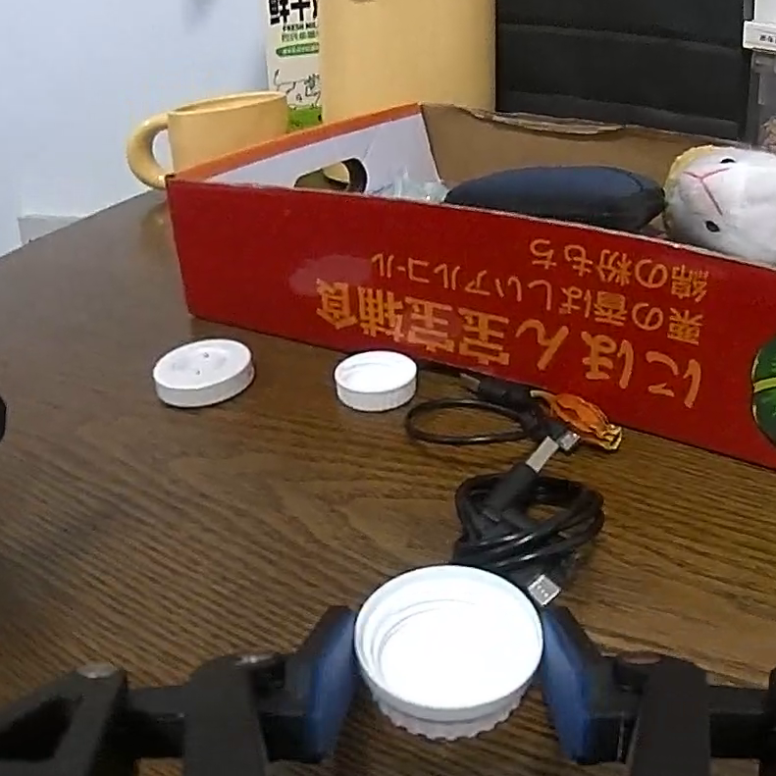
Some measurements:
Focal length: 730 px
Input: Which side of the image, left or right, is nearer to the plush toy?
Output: right
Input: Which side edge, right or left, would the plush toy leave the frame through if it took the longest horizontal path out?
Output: left
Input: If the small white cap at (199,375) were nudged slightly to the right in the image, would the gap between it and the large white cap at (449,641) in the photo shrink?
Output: yes
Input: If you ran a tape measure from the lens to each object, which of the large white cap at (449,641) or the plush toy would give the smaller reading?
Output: the large white cap
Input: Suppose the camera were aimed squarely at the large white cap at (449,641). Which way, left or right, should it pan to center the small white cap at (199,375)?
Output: left
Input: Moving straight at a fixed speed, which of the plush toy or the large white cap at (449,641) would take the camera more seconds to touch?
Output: the plush toy
